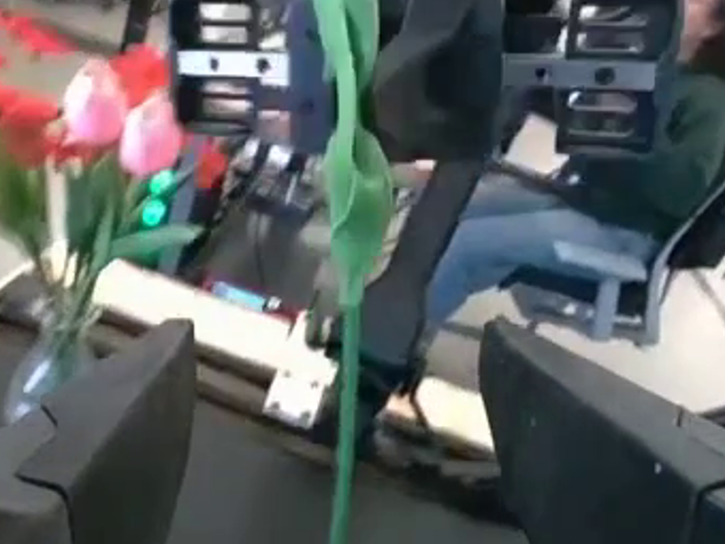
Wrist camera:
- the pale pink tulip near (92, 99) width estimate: 4 cm
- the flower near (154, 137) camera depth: 40 cm
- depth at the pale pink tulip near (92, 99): 38 cm
